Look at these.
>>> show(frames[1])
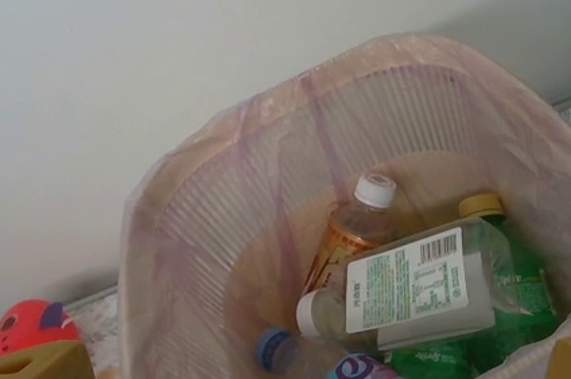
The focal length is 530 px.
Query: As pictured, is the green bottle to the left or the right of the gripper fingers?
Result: right
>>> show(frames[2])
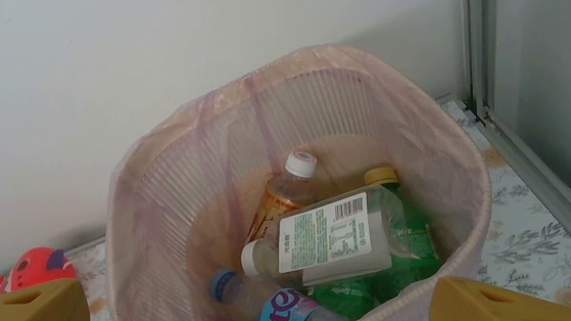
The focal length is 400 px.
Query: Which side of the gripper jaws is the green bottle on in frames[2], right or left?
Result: right
